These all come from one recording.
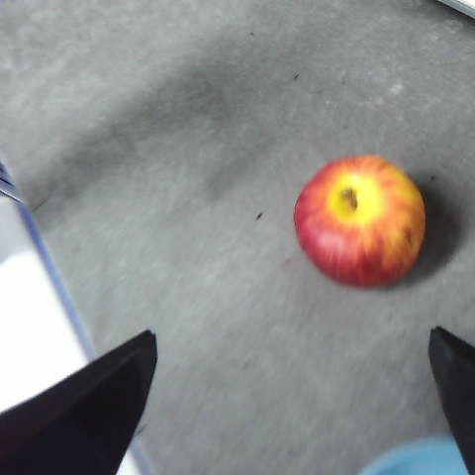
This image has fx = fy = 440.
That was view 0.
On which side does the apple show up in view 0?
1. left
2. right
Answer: 2. right
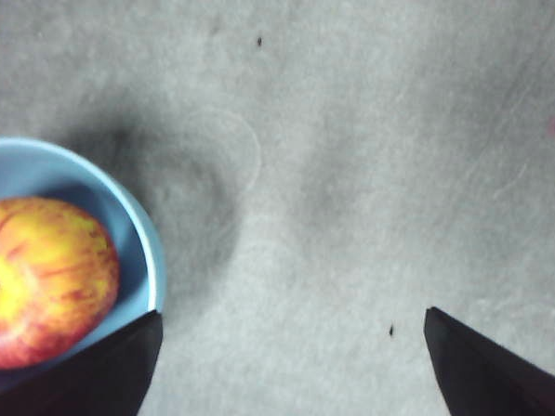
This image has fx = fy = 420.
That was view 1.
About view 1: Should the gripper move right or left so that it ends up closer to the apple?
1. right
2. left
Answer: 2. left
